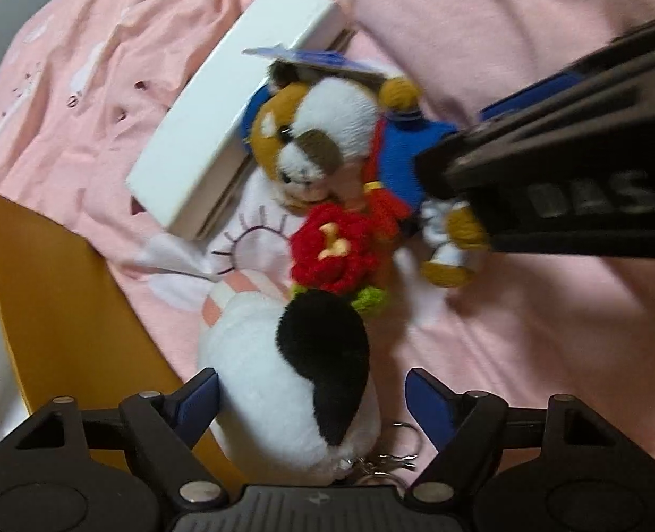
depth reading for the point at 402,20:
154mm
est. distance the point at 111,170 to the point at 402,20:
213mm
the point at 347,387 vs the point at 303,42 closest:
the point at 347,387
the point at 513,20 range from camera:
114mm
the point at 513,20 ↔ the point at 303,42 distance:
114mm
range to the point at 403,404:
175mm
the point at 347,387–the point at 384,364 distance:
65mm
